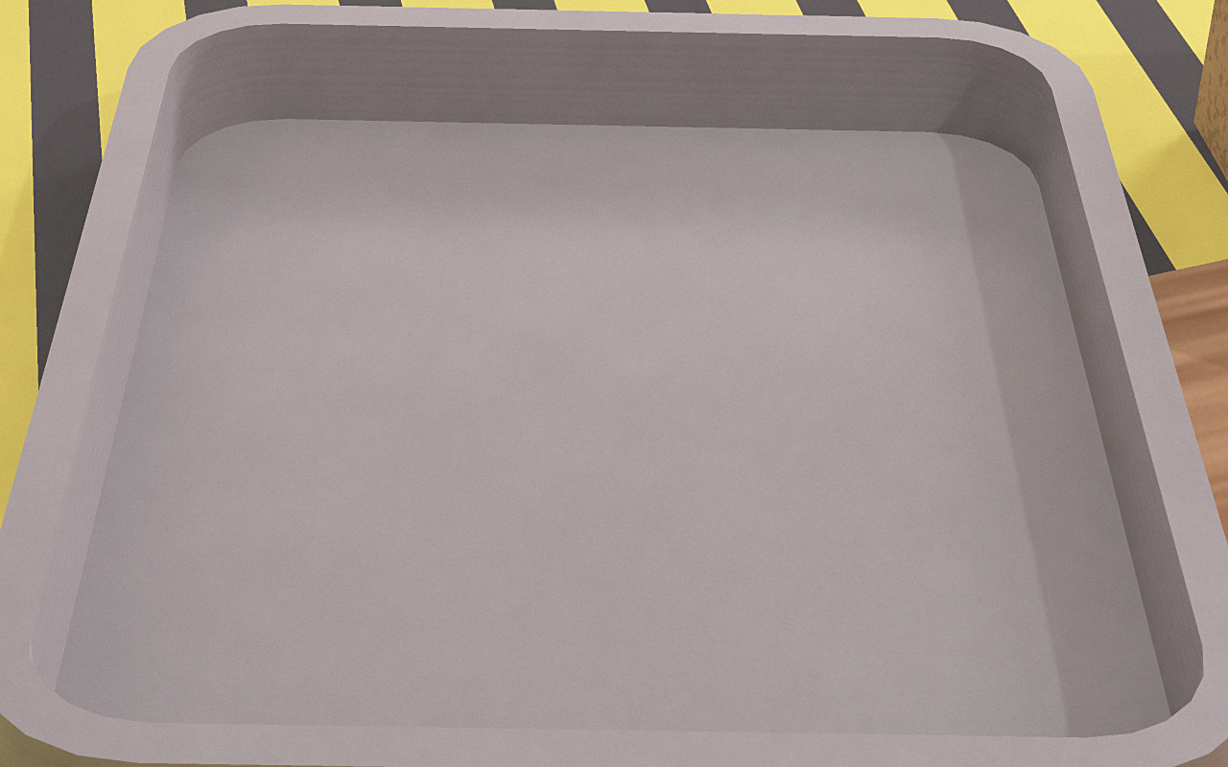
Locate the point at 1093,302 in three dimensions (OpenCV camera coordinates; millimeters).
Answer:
(78, -13, 457)

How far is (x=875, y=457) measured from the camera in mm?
442

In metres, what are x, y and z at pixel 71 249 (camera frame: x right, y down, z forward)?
(-0.095, -0.023, 0.490)

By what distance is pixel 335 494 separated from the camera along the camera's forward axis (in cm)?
43.0

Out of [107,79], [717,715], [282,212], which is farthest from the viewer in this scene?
[107,79]

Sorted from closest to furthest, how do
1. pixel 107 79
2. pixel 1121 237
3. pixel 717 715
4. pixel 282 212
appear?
pixel 717 715 < pixel 1121 237 < pixel 282 212 < pixel 107 79

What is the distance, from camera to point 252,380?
1.490 feet

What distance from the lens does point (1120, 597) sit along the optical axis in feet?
1.362

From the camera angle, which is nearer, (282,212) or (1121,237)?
(1121,237)

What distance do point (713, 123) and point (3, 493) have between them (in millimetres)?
159

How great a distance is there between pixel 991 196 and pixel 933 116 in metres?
0.024

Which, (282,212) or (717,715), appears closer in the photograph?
(717,715)

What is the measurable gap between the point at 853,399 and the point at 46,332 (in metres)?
0.135

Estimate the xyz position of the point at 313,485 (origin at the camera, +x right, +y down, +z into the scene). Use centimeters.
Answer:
(-4.6, 1.6, 43.2)

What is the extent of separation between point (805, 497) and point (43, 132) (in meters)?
0.175

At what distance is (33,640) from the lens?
375mm

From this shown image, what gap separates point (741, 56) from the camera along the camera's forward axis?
515 mm

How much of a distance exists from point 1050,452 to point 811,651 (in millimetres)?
64

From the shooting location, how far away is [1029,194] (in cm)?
50.8

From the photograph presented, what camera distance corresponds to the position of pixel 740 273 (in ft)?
1.587

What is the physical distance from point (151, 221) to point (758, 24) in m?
0.119

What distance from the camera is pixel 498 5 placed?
1.865 ft

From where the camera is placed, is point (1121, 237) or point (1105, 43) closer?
point (1121, 237)
